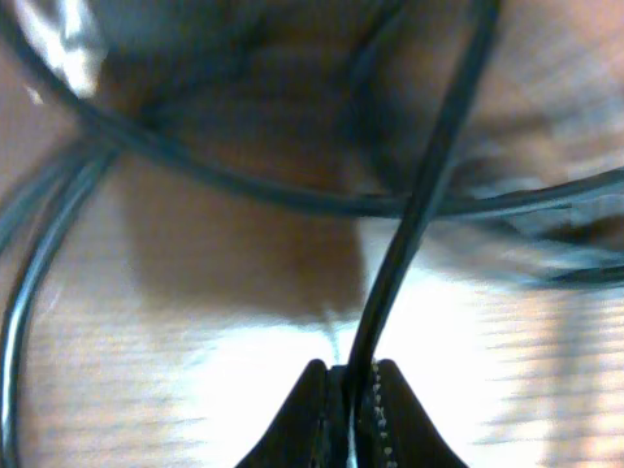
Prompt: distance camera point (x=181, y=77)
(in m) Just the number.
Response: 0.084

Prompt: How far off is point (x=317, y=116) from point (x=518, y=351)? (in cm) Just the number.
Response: 8.2

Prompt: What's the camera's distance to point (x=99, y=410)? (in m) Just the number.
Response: 0.109

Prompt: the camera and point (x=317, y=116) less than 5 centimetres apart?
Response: No.

